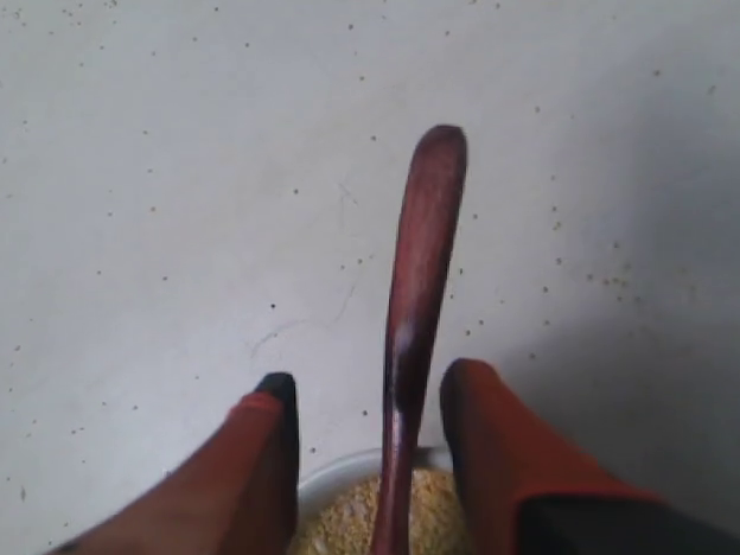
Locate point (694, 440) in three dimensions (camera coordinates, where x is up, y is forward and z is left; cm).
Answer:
(-4.6, 16.7, -9.1)

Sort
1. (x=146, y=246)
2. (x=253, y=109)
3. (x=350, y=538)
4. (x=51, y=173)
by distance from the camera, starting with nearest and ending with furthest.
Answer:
(x=350, y=538) → (x=253, y=109) → (x=146, y=246) → (x=51, y=173)

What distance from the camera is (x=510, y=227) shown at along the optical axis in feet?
0.615

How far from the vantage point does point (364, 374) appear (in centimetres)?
20.8

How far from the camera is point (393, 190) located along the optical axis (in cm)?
20.4

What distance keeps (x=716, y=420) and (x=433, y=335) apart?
0.089 m

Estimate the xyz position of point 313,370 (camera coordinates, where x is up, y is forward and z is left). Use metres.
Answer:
(-0.034, 0.216, 0.021)

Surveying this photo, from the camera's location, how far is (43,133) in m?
0.275

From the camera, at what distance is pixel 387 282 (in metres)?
0.205

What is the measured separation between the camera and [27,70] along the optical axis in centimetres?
28.0

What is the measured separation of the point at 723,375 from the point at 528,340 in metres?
0.053

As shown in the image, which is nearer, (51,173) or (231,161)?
(231,161)

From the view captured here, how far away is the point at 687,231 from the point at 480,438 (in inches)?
4.25

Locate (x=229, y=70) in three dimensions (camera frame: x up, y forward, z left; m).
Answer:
(0.083, 0.232, 0.056)

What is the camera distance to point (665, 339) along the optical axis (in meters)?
0.170

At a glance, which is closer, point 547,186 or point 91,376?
point 547,186

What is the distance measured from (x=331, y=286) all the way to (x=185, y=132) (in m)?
0.093

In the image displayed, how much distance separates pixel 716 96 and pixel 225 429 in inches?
6.24

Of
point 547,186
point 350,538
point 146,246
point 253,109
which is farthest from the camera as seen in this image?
point 146,246

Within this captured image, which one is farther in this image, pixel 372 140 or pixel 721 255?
pixel 372 140

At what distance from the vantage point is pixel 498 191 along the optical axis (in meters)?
0.189

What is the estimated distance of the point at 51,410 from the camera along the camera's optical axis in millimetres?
271

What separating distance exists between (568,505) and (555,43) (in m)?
0.153
